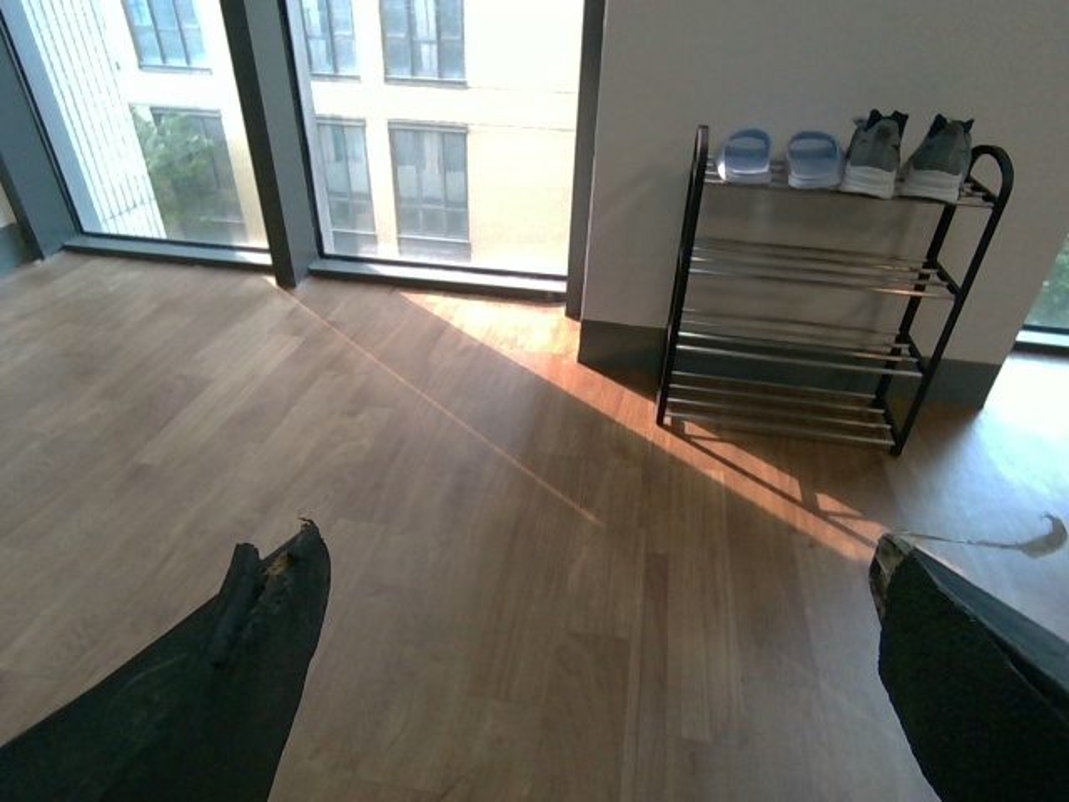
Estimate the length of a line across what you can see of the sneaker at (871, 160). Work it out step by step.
Physical size ≈ 11.2 cm
Opposite edges: (865, 192), (881, 115)
Size in pixels = √((881 - 865)² + (192 - 115)²) = 79 px
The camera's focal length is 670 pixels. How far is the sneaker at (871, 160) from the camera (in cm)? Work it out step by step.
Distance = focal length × physical size / size in pixels = 670 × 11.2 / 79 = 95.0 cm
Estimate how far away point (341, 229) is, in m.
1.86
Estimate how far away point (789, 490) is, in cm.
116.0
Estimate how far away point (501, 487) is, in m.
1.17
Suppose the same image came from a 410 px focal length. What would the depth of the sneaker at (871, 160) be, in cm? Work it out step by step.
Distance = focal length × physical size / size in pixels = 410 × 11.2 / 79 = 58.1 cm
